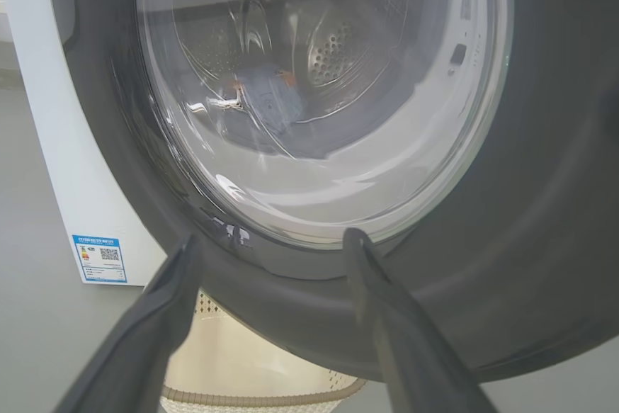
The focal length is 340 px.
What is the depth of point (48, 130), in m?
0.399
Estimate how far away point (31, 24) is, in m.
0.346
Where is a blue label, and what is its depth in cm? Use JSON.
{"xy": [100, 259], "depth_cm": 52.6}
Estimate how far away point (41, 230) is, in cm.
64.6
